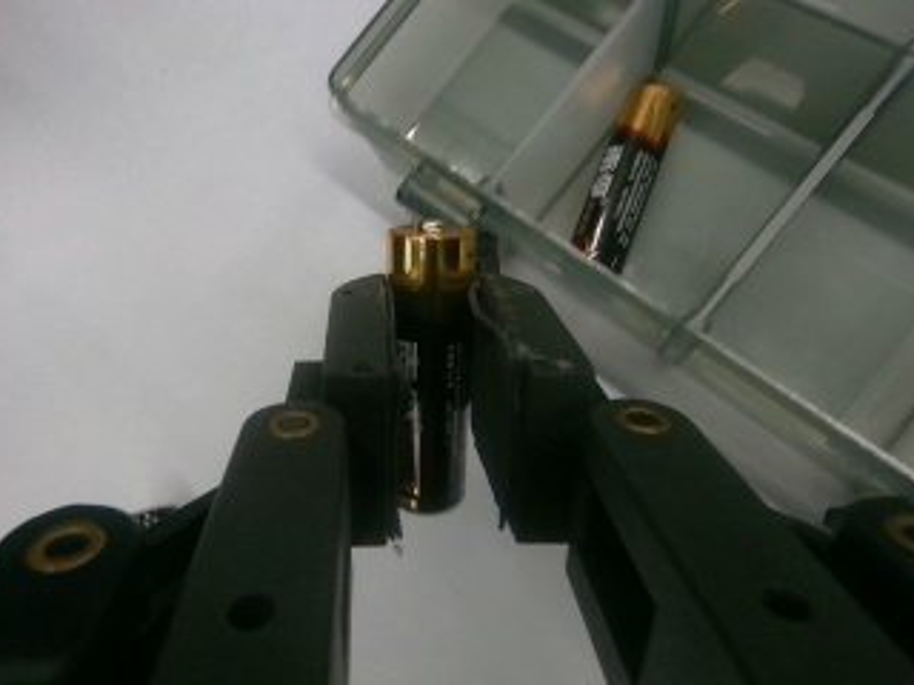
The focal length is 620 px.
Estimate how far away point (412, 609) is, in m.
0.159
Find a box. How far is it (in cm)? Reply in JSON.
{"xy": [792, 318], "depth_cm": 14.6}
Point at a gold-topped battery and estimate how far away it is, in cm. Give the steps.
Pixel: (649, 121)
Endpoints: (625, 100), (676, 126)
Span in the image = √((676 - 625)² + (126 - 100)²) = 57 px
Real span ≈ 1.4 cm
Distance from the camera = focal length · real span / span in the image = 620 · 1.4 / 57 = 15.2 cm
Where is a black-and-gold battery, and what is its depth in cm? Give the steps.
Pixel: (432, 249)
Endpoints: (432, 224), (432, 509)
Span in the image = 509 - 224 = 285 px
Real span ≈ 4.7 cm
Distance from the camera = focal length · real span / span in the image = 620 · 4.7 / 285 = 10.2 cm
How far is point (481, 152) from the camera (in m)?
0.174
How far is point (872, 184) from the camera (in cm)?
14.4
